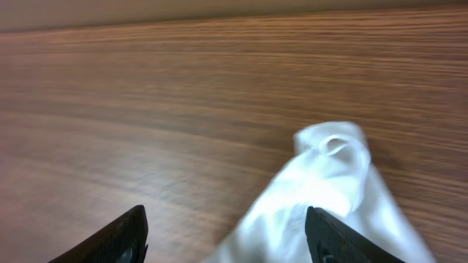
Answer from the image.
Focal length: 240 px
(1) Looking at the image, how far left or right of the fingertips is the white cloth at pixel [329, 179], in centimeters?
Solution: 4.5 centimeters to the right, roughly.
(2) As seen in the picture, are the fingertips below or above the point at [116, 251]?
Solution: In the picture, the fingertips are above the point at [116, 251].
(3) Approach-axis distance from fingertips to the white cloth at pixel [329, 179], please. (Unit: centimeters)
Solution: 1.9 centimeters forward.
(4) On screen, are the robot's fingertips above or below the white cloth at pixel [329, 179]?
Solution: The robot's fingertips appear below the white cloth at pixel [329, 179] in the image.
